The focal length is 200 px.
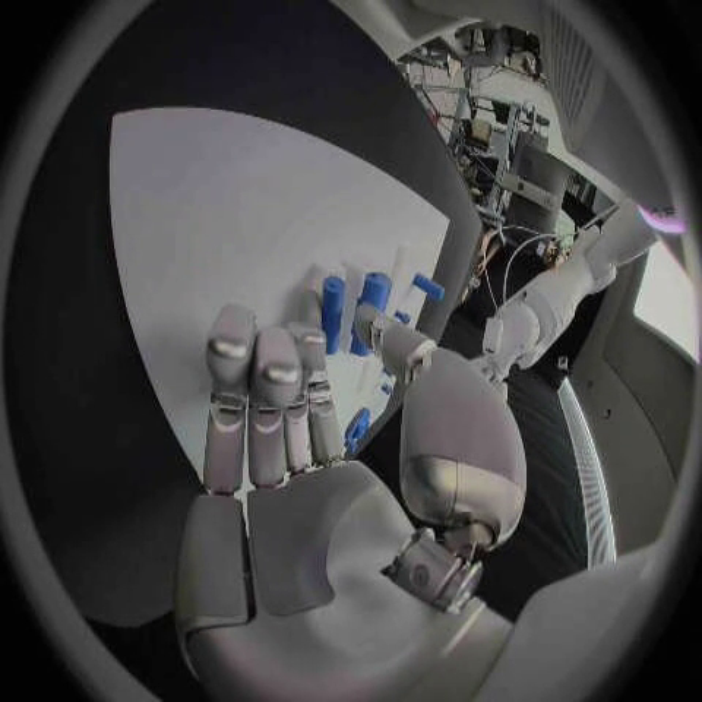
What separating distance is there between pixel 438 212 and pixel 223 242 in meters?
0.267

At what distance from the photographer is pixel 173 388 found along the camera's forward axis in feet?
0.286

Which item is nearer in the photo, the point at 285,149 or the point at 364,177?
the point at 285,149

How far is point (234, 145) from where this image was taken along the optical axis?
0.203 ft

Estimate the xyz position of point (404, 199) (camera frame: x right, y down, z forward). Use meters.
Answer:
(0.057, -0.117, 0.166)

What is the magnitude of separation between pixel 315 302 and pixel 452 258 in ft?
1.270

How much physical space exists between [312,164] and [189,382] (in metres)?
0.125

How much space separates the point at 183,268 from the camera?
7.0 centimetres

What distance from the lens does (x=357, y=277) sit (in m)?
0.168

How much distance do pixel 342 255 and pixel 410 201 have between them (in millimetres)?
98

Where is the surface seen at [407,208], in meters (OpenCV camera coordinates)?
(0.063, -0.115, 0.176)

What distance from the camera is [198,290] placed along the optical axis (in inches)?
3.16

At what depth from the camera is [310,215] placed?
0.359 ft

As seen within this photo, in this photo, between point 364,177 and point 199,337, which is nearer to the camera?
point 199,337

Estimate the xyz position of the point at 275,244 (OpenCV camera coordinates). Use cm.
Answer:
(-4.0, -4.8, 10.2)

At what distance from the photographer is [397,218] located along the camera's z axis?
171 millimetres

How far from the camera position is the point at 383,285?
0.149 metres

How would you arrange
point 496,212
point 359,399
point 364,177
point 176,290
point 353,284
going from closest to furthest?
point 176,290
point 364,177
point 353,284
point 359,399
point 496,212

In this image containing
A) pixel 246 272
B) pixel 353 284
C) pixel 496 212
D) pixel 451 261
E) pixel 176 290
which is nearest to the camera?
pixel 176 290

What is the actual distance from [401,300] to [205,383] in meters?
0.231

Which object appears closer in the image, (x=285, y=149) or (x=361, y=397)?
(x=285, y=149)

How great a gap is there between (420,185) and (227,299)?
21.1 centimetres

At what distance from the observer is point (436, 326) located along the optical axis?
1.796ft
